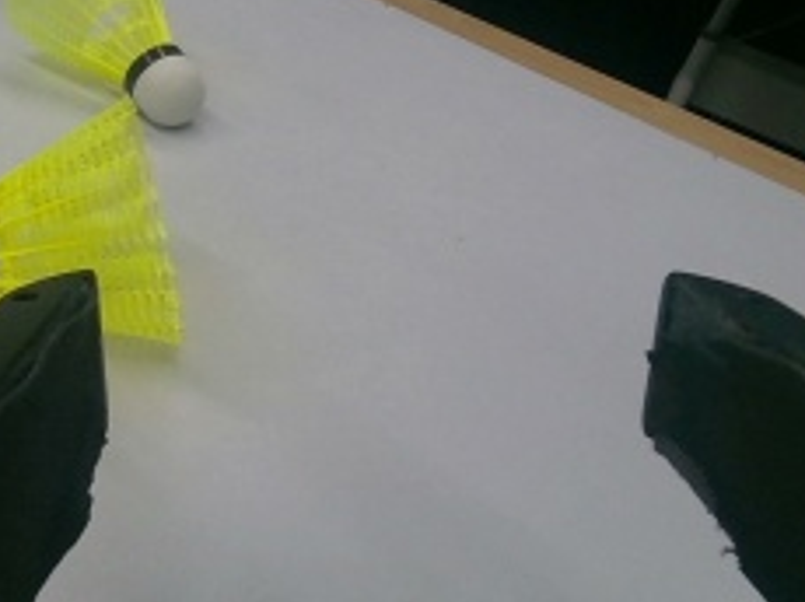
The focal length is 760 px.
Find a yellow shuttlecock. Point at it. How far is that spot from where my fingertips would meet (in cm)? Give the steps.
Where the fingertips would meet: at (370, 324), depth ≈ 11.2 cm
Yellow shuttlecock: at (85, 12), depth ≈ 28.6 cm
Forward = object depth - fingertip depth = 28.6 - 11.2 = 17.4 cm
Right of the fingertips ≈ -9.3 cm
Down from the fingertips ≈ -10.5 cm
Total distance = √(forward² + right² + down²) = √(17.4² + (-9.3)² + (-10.5)²) = 22.3 cm
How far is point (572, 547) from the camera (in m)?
0.182
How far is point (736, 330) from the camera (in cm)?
8.1
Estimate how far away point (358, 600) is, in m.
0.161
